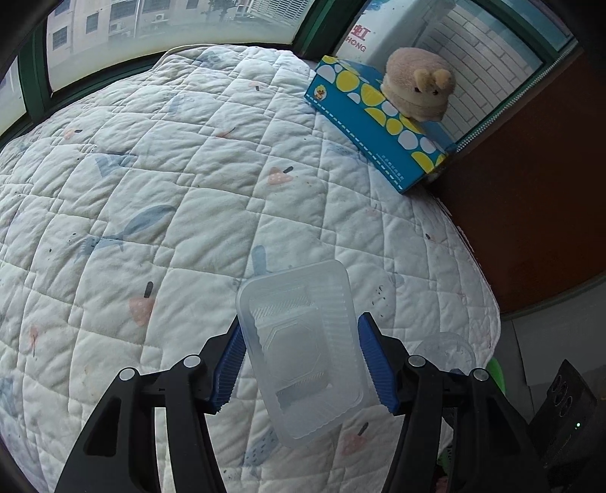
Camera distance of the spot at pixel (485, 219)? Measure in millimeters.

Approx. 299 millimeters

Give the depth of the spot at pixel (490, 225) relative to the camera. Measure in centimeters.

Approx. 29.5 centimeters

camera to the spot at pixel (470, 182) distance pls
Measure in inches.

Approx. 11.5 inches

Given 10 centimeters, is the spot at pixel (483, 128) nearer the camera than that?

No

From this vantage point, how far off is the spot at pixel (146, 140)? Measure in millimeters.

Approx. 191 millimeters

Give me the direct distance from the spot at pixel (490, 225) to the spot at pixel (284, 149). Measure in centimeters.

Approx. 34.7 centimeters

